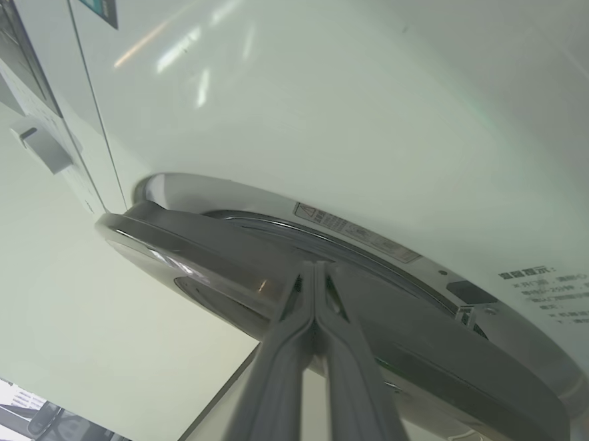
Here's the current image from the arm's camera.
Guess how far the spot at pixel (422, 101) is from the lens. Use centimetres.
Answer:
8.9 centimeters.
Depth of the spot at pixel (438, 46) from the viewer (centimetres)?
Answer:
8.3 centimeters.
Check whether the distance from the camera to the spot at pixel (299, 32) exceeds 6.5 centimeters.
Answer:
Yep.
